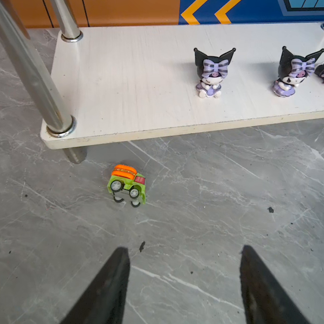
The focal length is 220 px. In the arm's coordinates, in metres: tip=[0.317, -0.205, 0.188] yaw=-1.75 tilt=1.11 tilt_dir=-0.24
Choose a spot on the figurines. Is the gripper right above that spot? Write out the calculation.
Figurines: at (214, 73)
Spot straight below the gripper: (161, 291)
Offset right in the image ≈ 0.047 m
Offset up in the image ≈ 0.196 m
Image right, in the arm's axes = (cos(yaw), sin(yaw)) = (cos(-1.75), sin(-1.75)) = (-0.178, -0.984)
Image up, in the arm's axes = (-sin(yaw), cos(yaw)) = (0.984, -0.178)
Move = offset right × image right + offset up × image up = 0.047 × (-0.178, -0.984) + 0.196 × (0.984, -0.178) = (0.184, -0.081) m
New position = tip + move = (0.317, -0.205) + (0.184, -0.081) = (0.501, -0.286) m
Distance to move = √(0.184² + (-0.081)²) = 0.201 m
Lined up (within 0.02 m)? 0.201 ≥ 0.02, so no
